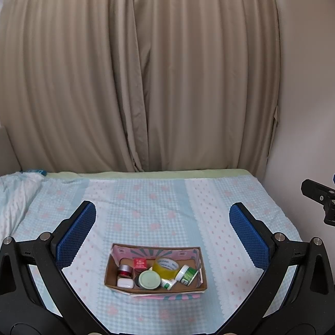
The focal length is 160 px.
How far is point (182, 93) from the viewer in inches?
33.64

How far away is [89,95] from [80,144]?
13.88 inches

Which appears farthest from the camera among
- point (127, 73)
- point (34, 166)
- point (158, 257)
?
point (34, 166)

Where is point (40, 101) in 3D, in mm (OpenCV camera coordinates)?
(-890, -454, 771)

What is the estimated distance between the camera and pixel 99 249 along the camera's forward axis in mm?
593

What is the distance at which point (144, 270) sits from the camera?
48.4 cm

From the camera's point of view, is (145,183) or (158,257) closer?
(158,257)

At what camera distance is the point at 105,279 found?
414mm

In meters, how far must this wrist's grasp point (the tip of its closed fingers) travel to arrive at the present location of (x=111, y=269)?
0.541

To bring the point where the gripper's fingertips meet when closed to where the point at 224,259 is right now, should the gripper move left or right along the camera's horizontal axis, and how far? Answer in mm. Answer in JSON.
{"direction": "right", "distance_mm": 249}

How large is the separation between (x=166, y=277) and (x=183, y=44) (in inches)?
44.01

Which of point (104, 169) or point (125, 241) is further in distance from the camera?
point (104, 169)

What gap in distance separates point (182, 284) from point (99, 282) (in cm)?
32.1

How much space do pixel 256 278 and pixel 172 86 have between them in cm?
107.0

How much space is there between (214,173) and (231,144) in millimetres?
251

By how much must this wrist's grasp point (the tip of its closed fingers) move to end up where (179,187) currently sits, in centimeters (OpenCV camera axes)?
(8.2, 9.8, 86.1)

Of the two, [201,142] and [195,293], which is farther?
[201,142]

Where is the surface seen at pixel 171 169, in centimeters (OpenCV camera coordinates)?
(3.1, 1.2, 115.5)

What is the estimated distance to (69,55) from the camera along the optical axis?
66.0cm

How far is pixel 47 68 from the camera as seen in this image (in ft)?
2.216

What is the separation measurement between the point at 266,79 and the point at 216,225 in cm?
104.9

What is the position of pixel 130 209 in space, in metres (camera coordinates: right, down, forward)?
(-0.202, 0.230, 0.825)

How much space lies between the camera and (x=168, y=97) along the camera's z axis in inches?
35.34

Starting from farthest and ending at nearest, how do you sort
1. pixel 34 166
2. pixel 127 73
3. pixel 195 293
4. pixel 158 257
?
pixel 34 166
pixel 127 73
pixel 158 257
pixel 195 293

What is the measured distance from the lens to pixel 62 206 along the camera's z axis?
782 mm

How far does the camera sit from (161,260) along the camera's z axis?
542mm

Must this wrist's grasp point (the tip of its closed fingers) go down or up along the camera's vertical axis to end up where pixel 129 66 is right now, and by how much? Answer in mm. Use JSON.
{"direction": "up", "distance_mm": 598}
